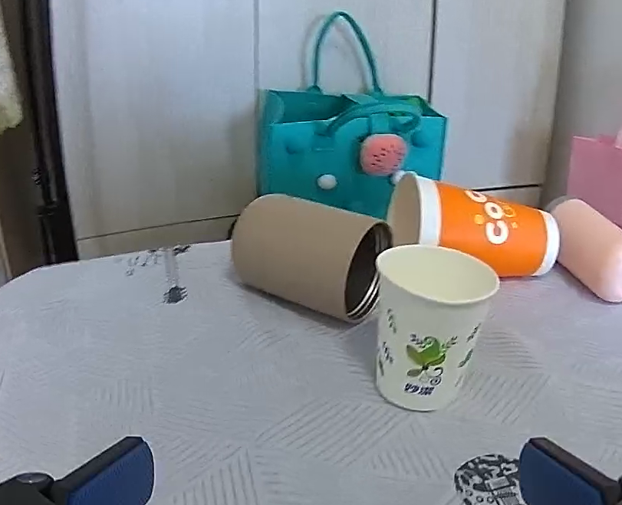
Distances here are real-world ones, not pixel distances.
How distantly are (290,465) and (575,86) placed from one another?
1.177 metres

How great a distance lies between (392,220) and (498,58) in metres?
0.795

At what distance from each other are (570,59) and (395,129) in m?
0.600

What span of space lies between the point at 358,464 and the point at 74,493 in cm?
21.0

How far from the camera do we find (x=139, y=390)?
0.330 metres

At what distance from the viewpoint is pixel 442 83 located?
1091 mm

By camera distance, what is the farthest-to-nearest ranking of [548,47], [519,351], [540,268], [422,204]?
[548,47] > [540,268] > [422,204] > [519,351]

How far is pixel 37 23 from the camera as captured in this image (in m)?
0.799

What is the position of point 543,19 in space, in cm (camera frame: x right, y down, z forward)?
(49.6, -52.0, 110.7)

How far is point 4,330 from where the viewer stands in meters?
0.378

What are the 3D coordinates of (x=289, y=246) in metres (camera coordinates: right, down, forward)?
(-0.015, -0.004, 0.392)

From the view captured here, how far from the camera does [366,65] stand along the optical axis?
1007mm

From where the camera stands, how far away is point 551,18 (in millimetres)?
1112

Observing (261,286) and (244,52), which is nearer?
(261,286)

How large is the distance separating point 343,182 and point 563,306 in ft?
1.639

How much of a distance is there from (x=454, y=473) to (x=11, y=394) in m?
0.267

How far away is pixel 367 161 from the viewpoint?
845 millimetres

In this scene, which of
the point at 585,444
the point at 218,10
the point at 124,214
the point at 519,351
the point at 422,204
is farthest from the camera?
the point at 124,214

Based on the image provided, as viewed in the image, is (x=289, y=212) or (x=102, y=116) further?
(x=102, y=116)

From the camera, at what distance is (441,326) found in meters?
0.288

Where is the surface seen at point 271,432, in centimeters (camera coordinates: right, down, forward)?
(-2.2, 9.7, 30.1)

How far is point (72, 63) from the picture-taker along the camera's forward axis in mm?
842

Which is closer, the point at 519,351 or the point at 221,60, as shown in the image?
the point at 519,351
